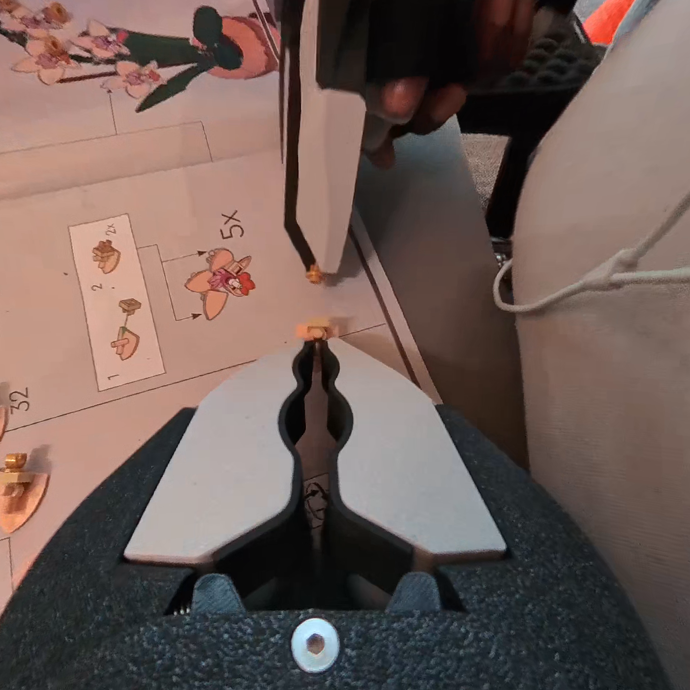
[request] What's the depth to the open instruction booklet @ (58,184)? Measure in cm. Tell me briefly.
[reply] From where the picture was taken, the open instruction booklet @ (58,184) is about 17.0 cm away.
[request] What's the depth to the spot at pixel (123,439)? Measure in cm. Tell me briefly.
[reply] From where the picture was taken, the spot at pixel (123,439) is about 13.3 cm away.
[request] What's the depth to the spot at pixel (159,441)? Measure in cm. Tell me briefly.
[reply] From where the picture was taken, the spot at pixel (159,441) is about 8.2 cm away.
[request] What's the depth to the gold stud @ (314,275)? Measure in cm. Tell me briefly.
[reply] From where the picture was taken, the gold stud @ (314,275) is about 15.0 cm away.
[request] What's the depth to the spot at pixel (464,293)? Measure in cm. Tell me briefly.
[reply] From where the picture was taken, the spot at pixel (464,293) is about 17.6 cm away.
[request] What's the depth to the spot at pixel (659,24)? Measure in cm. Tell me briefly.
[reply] From where the picture was taken, the spot at pixel (659,24) is about 10.6 cm away.
